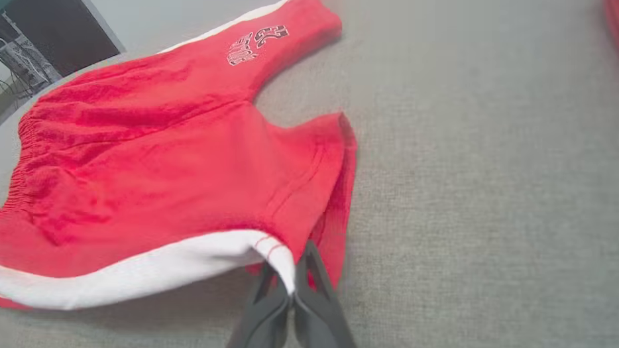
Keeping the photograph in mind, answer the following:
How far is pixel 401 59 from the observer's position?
0.235 metres

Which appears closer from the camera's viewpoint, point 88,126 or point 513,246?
point 513,246

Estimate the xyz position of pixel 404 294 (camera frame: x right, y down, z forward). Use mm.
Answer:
(42, 53, 141)

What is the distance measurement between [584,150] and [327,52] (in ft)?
0.602

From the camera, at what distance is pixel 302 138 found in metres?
0.201

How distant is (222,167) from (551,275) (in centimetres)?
18.0

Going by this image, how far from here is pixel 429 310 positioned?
134 mm

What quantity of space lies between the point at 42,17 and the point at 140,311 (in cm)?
149.6

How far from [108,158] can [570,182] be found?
0.306 m

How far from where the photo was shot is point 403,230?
0.516ft

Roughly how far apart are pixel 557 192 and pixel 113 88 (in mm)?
346

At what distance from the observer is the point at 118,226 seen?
210mm

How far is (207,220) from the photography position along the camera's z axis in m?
0.182

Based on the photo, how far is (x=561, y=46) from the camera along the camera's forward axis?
0.198 meters

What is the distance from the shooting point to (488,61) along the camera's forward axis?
20.7cm

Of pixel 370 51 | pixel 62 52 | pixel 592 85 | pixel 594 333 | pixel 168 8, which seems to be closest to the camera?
pixel 594 333

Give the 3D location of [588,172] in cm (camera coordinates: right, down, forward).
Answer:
(12.1, -0.1, 14.8)

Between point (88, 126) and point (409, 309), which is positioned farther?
point (88, 126)

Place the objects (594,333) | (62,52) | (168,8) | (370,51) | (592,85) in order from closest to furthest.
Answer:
(594,333), (592,85), (370,51), (168,8), (62,52)

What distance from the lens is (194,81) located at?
11.73 inches

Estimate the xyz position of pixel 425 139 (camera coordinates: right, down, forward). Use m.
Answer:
(0.062, -0.018, 0.185)

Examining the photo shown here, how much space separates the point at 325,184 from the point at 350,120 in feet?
0.189

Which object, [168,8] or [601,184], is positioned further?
[168,8]
